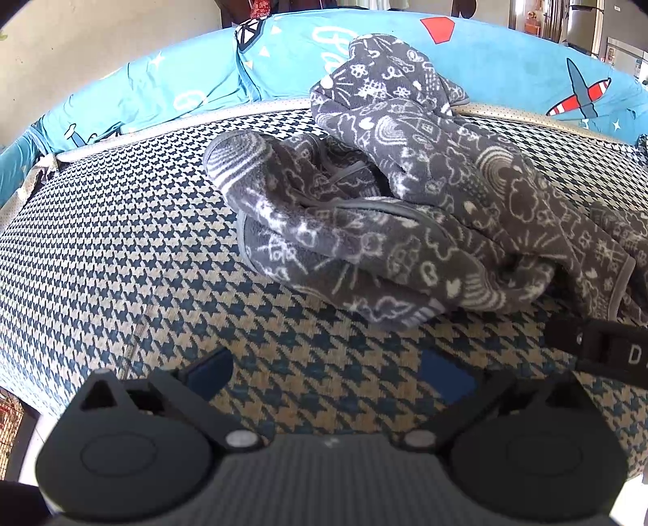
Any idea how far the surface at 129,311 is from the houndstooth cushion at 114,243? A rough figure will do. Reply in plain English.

About 13cm.

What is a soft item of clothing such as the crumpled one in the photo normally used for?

It is normally worn to cover the body and keep it warm.

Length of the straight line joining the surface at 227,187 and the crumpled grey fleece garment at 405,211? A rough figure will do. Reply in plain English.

My estimate is 11cm.

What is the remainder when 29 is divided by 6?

The remainder is 5.

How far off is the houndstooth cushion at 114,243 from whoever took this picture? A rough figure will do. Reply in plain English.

About 31cm from the camera.

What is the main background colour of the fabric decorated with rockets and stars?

The fabric has a light blue background.

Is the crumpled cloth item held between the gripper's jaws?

No, it is lying on the patterned surface beyond the gripper.

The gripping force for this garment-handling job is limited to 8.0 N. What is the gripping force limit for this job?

8.0 N

